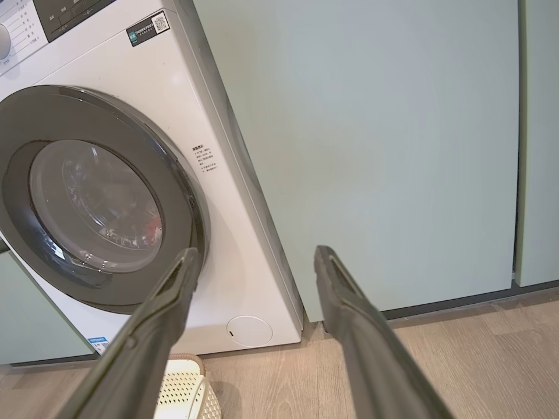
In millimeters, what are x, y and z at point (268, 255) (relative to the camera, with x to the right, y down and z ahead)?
(-24, 92, 578)

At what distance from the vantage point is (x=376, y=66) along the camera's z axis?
16.69 inches

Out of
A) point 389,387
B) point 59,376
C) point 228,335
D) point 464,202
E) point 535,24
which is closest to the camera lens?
point 389,387

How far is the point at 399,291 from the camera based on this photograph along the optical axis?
0.608 metres

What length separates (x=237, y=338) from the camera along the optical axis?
2.276 feet

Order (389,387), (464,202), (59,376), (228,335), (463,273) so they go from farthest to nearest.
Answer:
(59,376)
(228,335)
(463,273)
(464,202)
(389,387)

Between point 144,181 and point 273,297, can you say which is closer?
point 144,181

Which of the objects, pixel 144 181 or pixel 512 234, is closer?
pixel 144 181

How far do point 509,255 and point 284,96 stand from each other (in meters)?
0.515

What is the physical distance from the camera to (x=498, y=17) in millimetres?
398

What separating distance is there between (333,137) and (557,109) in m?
0.338

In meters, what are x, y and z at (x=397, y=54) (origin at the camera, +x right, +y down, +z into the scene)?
(0.168, -0.222, 0.417)

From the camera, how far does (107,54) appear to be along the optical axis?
1.351 feet

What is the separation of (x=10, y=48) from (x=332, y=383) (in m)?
0.863

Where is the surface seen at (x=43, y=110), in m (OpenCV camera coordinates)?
(-0.386, -0.163, 0.425)

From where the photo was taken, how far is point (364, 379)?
0.068 meters

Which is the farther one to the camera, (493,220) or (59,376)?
(59,376)

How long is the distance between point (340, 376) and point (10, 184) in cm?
78.8

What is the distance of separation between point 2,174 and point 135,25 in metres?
0.399

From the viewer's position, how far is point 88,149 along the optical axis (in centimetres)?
48.9

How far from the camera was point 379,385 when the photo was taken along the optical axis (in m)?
0.064

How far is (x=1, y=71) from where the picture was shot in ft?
1.401

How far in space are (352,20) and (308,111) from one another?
0.133 meters
